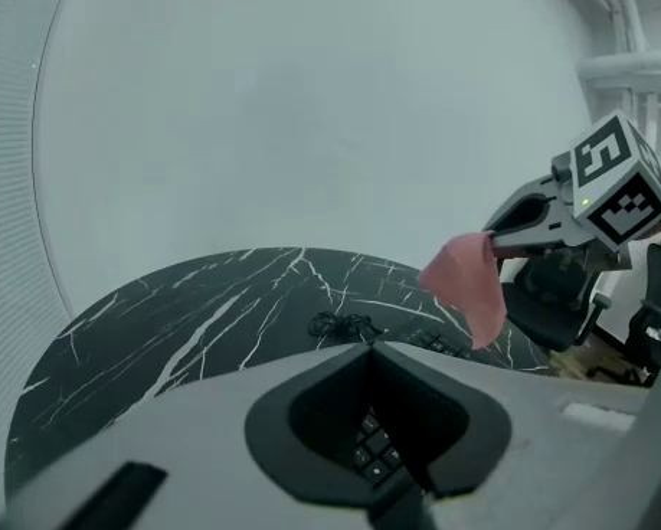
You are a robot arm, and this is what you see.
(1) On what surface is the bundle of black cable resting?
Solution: The bundle of black cable is resting on the dark table with white veining.
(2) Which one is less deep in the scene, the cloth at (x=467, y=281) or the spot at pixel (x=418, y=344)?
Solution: cloth at (x=467, y=281)
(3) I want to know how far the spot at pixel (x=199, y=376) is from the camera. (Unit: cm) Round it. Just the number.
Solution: 25
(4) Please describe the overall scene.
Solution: A gripper in the foreground faces a dark table with white marble-like veining, set before a plain pale wall. A second gripper, bearing a cube with black-and-white markers, holds a piece of pink fabric on the right. A bundle of black cable and a dark keyboard rest on the table, and black office chairs are visible in the background.
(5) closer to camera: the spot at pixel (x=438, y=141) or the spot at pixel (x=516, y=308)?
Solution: spot at pixel (x=438, y=141)
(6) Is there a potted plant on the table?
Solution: No, there is not.
